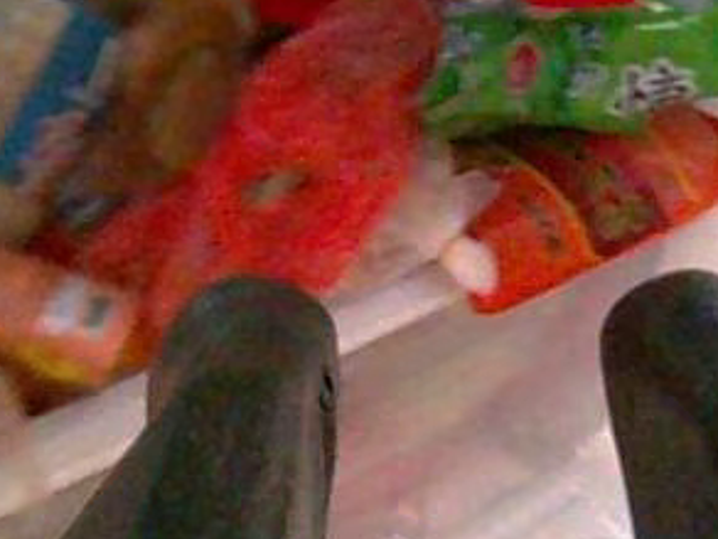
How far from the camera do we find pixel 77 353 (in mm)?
300

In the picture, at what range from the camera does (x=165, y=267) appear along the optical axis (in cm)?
32.9

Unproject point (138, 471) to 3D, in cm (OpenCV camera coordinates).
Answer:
(-1.5, 1.4, 6.8)

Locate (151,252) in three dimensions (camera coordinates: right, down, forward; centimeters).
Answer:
(-6.8, -0.6, 33.0)

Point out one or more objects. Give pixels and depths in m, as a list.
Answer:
- green packet [593, 57]: 0.394 m

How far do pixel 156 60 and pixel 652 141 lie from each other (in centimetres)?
21.2

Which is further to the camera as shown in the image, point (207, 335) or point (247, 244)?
point (247, 244)

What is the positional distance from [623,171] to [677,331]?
0.336m

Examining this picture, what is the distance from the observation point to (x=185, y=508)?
0.065m

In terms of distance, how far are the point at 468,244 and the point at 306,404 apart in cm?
31.1

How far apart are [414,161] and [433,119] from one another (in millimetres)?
17

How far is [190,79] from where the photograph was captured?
0.336m

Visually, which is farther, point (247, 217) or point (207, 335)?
point (247, 217)

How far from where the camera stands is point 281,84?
0.330 m

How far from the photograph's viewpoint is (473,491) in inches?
19.72

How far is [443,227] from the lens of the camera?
1.254 ft

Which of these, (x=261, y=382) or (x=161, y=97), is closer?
(x=261, y=382)

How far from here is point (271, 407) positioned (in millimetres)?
75
